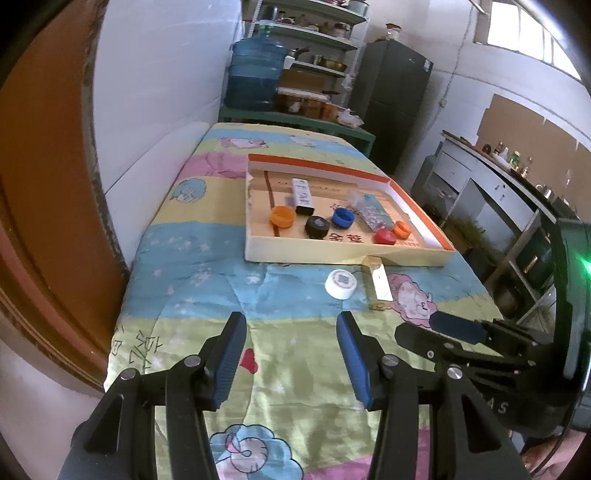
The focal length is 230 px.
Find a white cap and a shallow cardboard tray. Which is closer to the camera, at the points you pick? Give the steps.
White cap: pixel (341, 283), depth ≈ 21.0 cm
Shallow cardboard tray: pixel (332, 255), depth ≈ 23.2 cm
Depths: 21.0 < 23.2
Closer to the camera: white cap
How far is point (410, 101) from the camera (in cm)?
160.0
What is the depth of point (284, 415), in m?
0.13
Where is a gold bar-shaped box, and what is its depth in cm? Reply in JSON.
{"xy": [378, 283], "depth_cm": 21.4}
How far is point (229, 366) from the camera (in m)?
0.09
